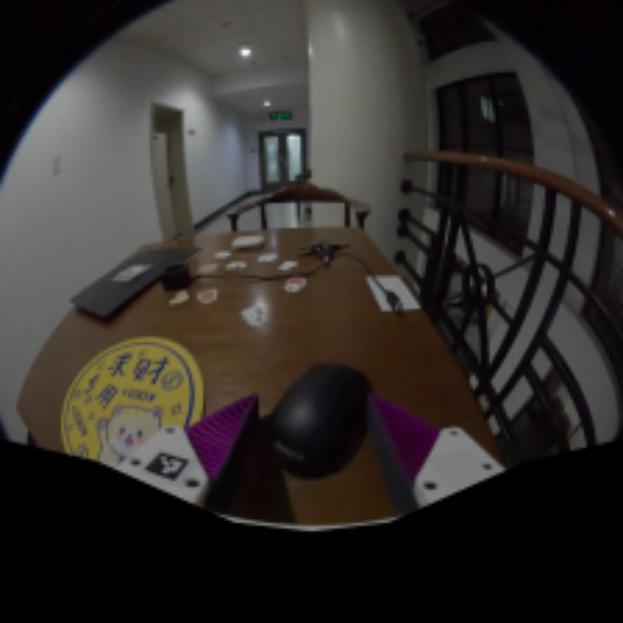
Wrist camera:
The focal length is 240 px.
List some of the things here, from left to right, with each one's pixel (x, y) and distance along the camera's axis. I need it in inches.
1. black laptop: [129, 279], 16.1 in
2. white paper card: [129, 273], 17.1 in
3. small sticker: [254, 315], 12.5 in
4. small sticker: [296, 285], 15.1 in
5. wooden chair: [298, 193], 49.0 in
6. black cable: [393, 301], 12.9 in
7. white paper card: [396, 285], 15.0 in

